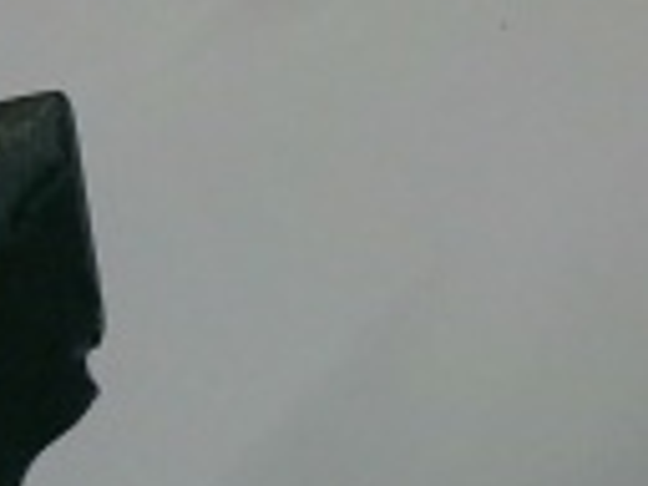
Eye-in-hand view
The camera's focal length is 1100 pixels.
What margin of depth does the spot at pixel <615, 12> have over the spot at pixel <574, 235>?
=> The spot at pixel <615, 12> is 0.038 meters farther back.
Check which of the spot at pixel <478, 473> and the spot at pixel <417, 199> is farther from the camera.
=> The more distant is the spot at pixel <417, 199>.
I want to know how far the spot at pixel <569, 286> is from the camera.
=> Somewhere near 0.179 meters.
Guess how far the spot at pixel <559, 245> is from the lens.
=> 0.186 meters or so.
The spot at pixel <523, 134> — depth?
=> About 0.209 meters.
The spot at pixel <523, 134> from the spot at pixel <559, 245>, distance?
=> The distance is about 0.031 meters.
